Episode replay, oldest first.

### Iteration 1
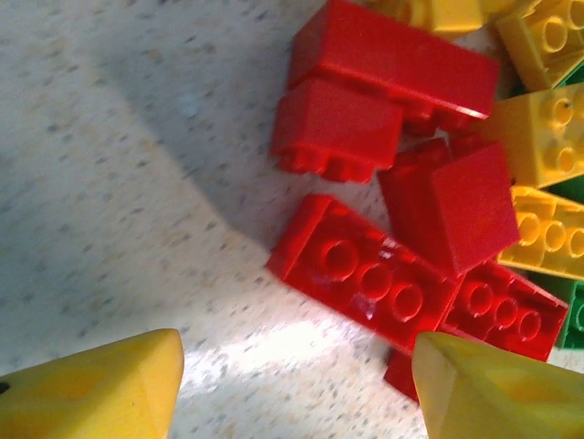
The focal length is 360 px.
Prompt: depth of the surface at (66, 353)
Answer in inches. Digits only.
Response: 4.4

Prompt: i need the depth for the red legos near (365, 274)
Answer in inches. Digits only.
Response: 4.8

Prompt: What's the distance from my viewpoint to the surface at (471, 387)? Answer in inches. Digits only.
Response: 2.5

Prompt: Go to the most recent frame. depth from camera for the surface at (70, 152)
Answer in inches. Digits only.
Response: 4.2


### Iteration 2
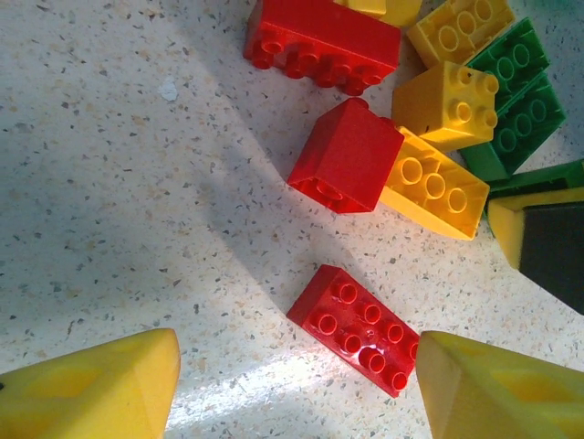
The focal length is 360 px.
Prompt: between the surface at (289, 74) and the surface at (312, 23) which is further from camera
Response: surface at (289, 74)

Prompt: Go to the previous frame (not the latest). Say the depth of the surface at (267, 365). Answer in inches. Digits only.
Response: 5.3


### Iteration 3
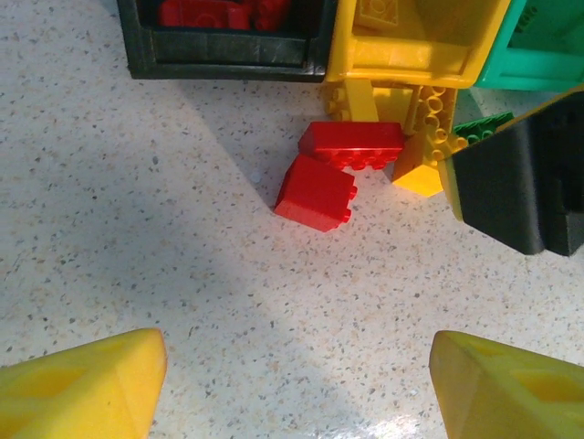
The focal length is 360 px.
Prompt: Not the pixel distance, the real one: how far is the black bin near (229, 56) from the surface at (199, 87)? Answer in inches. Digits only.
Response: 1.5

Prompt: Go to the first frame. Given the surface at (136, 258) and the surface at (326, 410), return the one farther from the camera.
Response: surface at (326, 410)

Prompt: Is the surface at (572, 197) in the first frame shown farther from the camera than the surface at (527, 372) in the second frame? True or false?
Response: True

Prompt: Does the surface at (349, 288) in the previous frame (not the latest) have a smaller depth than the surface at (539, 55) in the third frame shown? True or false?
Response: True

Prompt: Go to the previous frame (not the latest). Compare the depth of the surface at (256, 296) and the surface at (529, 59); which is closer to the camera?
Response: surface at (256, 296)

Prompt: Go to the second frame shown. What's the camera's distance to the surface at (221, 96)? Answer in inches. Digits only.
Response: 6.3

